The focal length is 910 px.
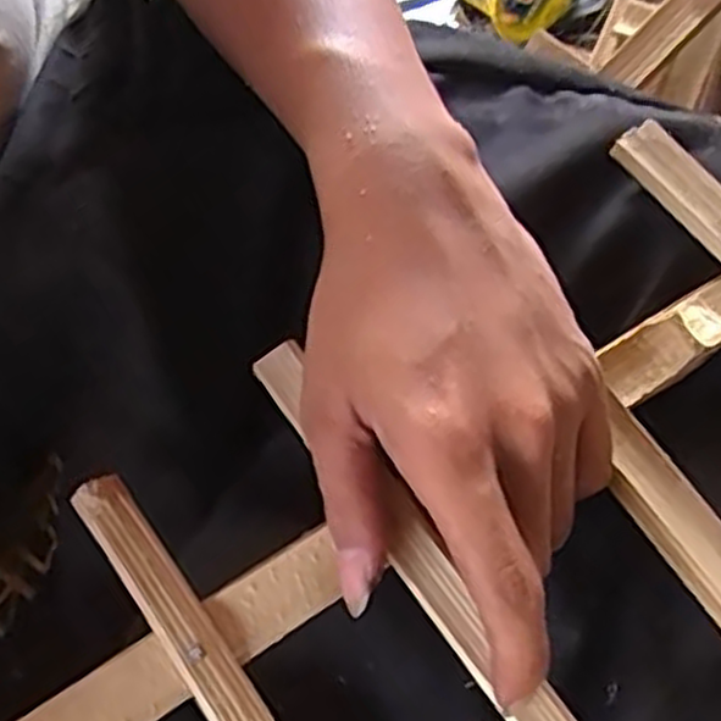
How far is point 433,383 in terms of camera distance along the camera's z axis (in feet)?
0.837

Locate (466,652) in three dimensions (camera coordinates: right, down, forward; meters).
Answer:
(0.032, 0.089, 0.278)

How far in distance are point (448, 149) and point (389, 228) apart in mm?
39

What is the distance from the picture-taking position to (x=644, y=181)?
1.109ft

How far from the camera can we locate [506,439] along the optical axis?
254 millimetres

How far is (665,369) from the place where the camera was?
0.312 metres

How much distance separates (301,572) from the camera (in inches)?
11.54

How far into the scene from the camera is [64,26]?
1.344ft

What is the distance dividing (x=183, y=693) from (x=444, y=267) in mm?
153

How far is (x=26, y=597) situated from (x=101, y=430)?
3.44 inches

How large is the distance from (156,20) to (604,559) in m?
0.273

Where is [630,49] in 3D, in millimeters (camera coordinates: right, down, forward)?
(152, -175, 512)

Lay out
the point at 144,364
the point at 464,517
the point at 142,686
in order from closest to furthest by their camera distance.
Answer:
the point at 464,517
the point at 142,686
the point at 144,364

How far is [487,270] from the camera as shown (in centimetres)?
27.7

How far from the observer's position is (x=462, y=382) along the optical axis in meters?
0.255

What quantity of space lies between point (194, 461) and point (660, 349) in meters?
0.165

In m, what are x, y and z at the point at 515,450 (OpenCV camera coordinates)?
(0.043, 0.025, 0.255)

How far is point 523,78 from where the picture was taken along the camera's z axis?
388 mm

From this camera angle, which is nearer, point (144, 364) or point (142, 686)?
point (142, 686)

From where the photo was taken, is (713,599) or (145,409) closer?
(713,599)

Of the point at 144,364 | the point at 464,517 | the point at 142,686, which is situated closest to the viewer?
the point at 464,517

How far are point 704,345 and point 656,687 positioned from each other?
11.6 centimetres
